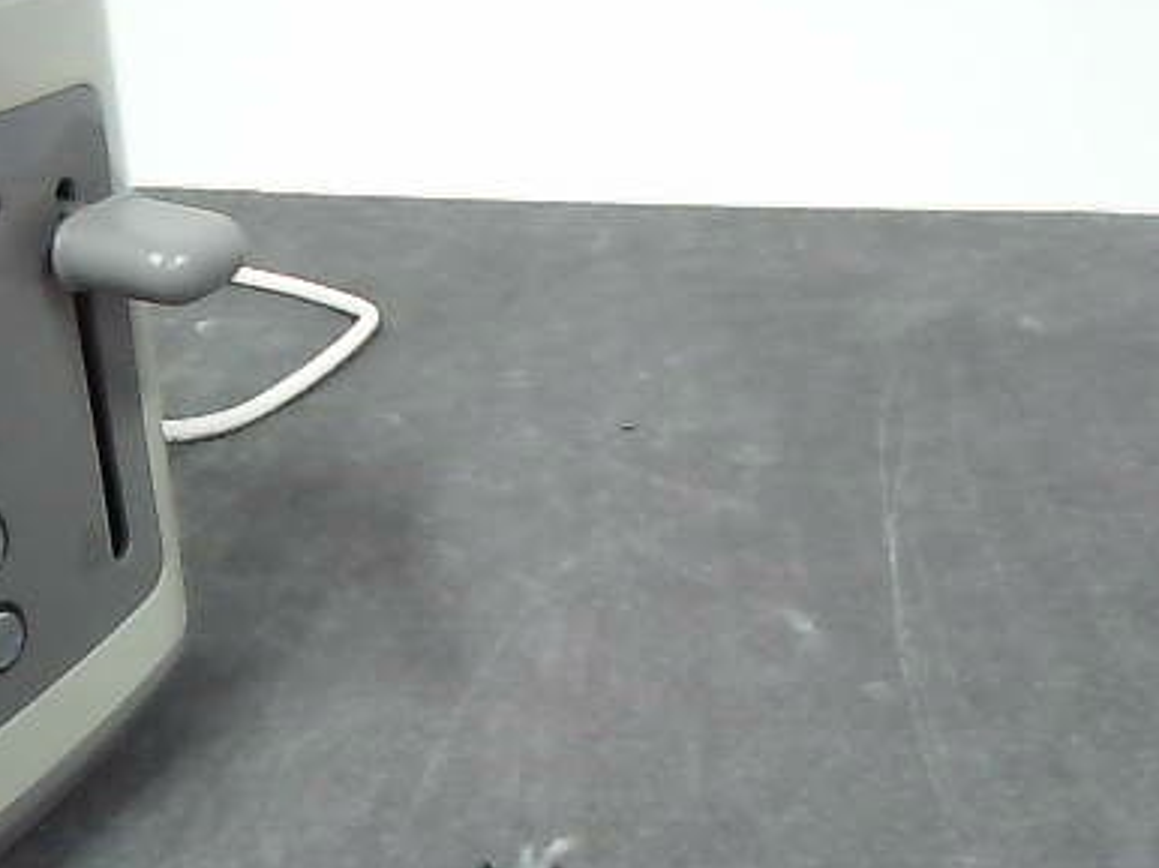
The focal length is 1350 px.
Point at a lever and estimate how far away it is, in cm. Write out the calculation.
Position in the image: (130, 244)
Edge pixels: (56, 234), (240, 261)
Span in the image = sqrt((240 - 56)^2 + (261 - 234)^2) = 186 px
Physical span: about 3.2 cm
Depth = focal length * physical span / span in the image = 1350 * 3.2 / 186 = 23.2 cm
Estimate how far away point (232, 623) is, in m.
0.374
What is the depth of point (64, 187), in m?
0.245
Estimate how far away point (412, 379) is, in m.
0.520
